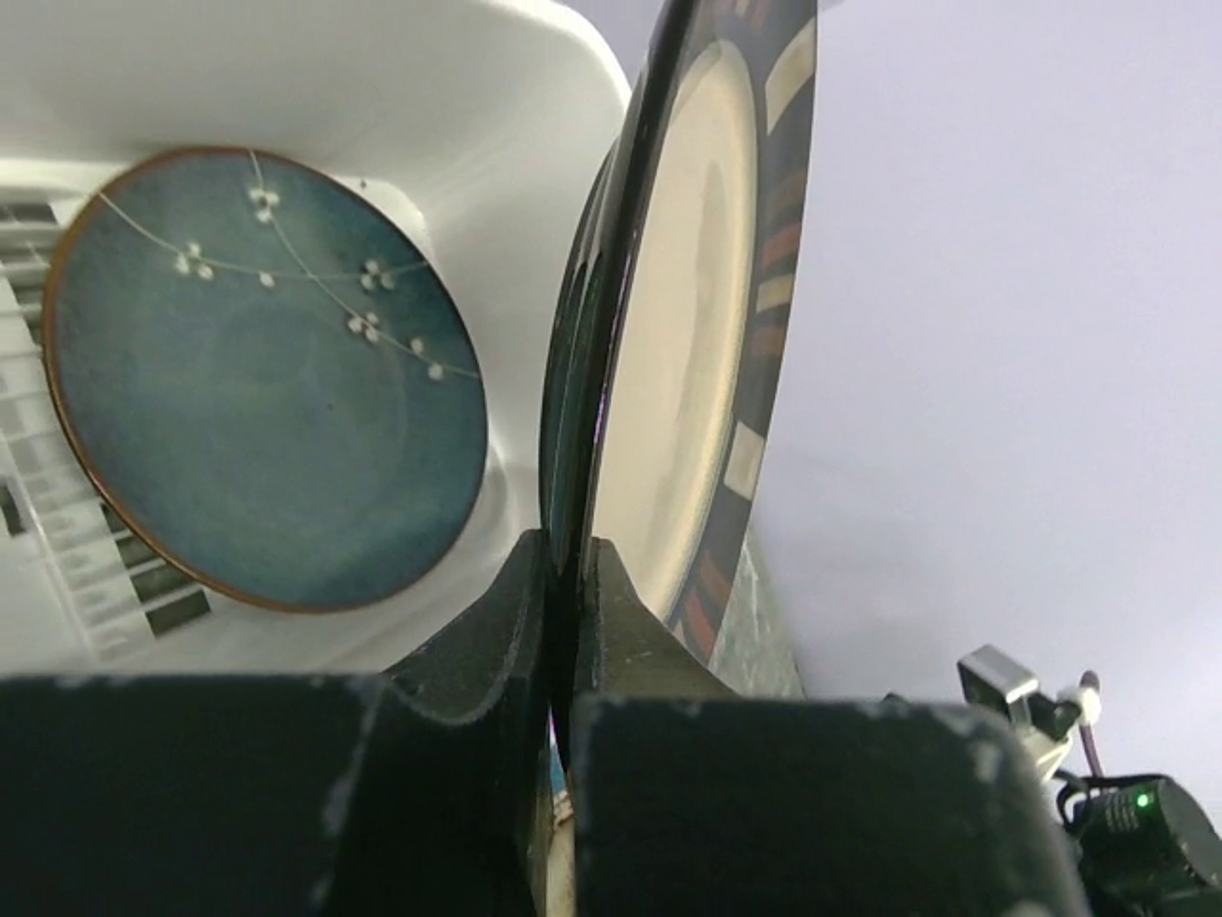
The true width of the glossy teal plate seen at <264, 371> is 8 in.
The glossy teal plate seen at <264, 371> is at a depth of 13 in.
